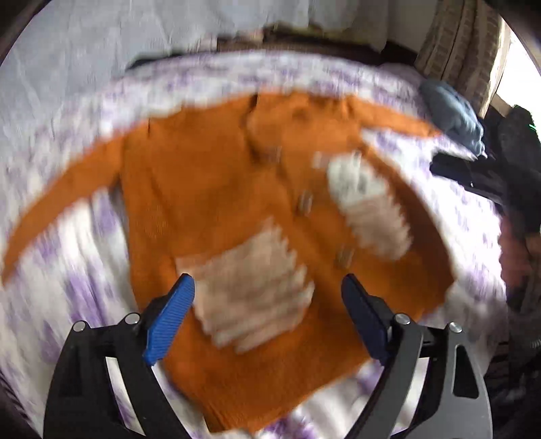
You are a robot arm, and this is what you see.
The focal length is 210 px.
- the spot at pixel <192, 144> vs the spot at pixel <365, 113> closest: the spot at pixel <192, 144>
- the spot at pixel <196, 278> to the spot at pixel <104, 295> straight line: 0.093 m
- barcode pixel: not found
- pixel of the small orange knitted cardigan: <216, 189>
